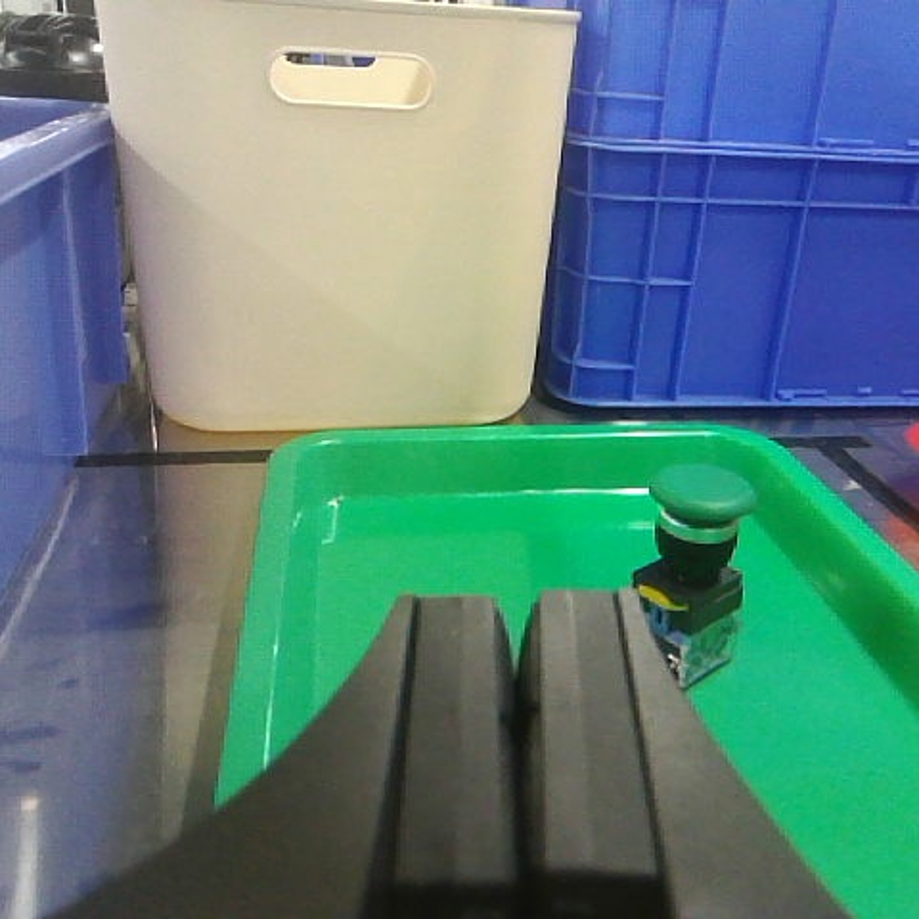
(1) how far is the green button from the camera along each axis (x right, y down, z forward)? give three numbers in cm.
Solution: (6.4, 2.7, 32.2)
